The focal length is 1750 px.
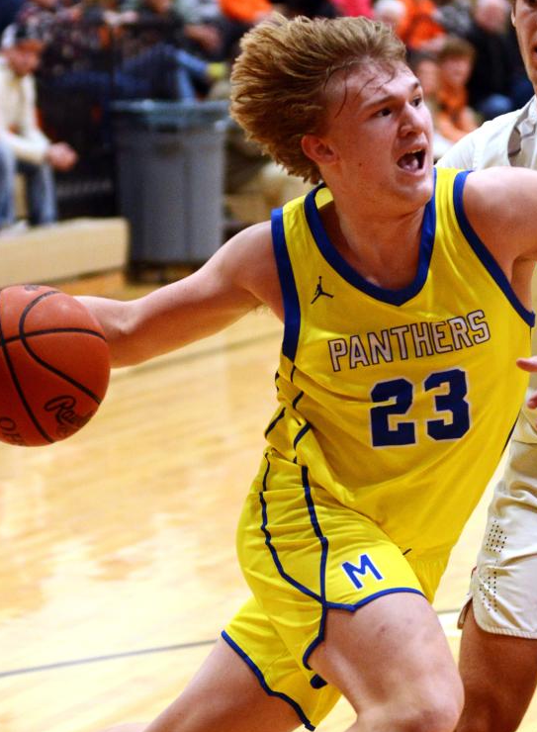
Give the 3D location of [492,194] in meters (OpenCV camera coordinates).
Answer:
(0.38, -0.29, 2.97)

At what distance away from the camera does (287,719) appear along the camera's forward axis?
9.71 feet

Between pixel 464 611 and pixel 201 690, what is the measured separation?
66 cm

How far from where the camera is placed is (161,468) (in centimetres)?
743

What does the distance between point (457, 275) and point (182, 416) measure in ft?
18.3

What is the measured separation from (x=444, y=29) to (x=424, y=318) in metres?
13.4

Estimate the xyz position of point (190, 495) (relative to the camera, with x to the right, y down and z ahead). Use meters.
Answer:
(-0.31, 0.51, 6.95)

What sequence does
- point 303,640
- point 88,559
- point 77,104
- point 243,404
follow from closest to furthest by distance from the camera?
point 303,640, point 88,559, point 243,404, point 77,104

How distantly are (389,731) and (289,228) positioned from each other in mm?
922

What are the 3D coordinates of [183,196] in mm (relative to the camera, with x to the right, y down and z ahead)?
(-600, -1198, 12490)

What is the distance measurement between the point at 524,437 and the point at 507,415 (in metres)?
0.44

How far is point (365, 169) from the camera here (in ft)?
9.70

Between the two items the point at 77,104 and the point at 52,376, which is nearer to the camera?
the point at 52,376

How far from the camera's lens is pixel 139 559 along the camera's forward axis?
6.09 m

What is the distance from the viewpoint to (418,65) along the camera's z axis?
13.8 metres

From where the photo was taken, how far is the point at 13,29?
38.1 ft

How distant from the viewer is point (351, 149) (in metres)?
2.96

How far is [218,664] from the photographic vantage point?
2996 millimetres

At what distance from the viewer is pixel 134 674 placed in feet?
16.2

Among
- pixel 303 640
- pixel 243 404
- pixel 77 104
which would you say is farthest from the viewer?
pixel 77 104

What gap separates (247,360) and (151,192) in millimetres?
2908

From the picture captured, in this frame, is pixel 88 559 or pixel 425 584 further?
pixel 88 559

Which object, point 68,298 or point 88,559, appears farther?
point 88,559
